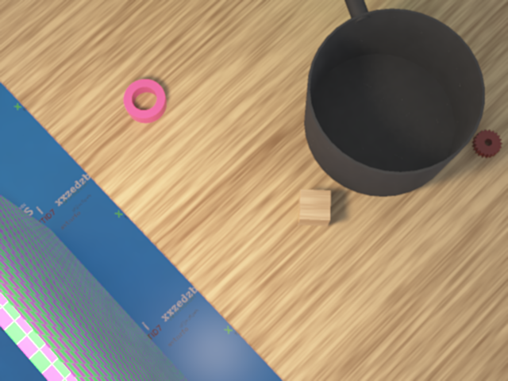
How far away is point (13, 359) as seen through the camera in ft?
5.641

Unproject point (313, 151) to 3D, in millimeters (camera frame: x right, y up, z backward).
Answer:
(73, 49, -906)

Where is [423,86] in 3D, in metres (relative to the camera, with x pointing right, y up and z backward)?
(0.218, 0.134, -0.940)

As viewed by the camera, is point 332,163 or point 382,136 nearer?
point 332,163

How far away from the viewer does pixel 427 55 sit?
2.994ft

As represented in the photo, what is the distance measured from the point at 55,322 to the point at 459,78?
22.12 inches

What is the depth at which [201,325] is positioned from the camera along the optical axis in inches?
68.28

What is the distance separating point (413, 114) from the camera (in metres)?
0.930

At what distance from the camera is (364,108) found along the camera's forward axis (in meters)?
0.933

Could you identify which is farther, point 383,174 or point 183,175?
point 183,175

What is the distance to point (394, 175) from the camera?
80.3cm

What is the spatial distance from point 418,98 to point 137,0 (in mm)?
394

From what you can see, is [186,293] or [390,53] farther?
[186,293]

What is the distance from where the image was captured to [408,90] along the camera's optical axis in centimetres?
93.9

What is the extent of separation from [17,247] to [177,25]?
1.327ft

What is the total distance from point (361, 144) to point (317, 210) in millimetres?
115

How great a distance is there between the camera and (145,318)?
5.707 ft
